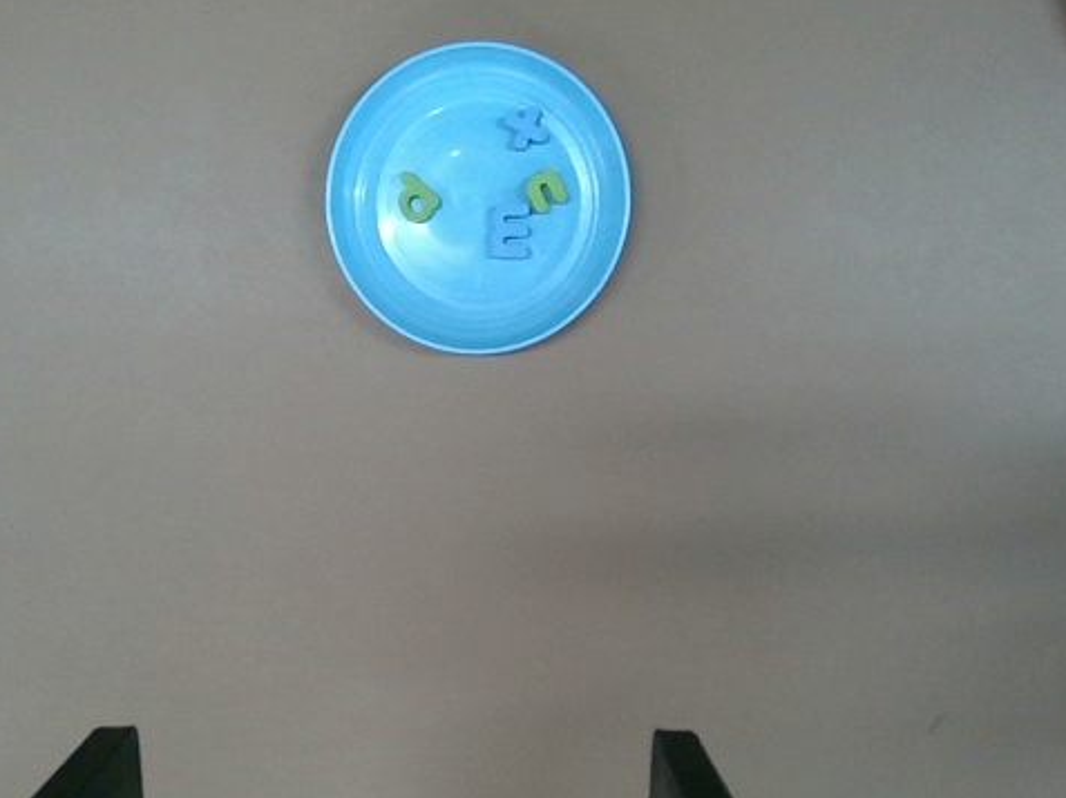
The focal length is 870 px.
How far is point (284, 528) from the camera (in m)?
0.63
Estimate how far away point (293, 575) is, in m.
0.63
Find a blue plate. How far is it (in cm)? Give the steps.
Location: (479, 179)
Edge pixels: (478, 43), (478, 352)
Size in pixels = 352 - 43 = 309 px
Physical size ≈ 19.8 cm
Distance from the camera = focal length · physical size / size in pixels = 870 · 19.8 / 309 = 55.7 cm
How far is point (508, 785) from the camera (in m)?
0.66
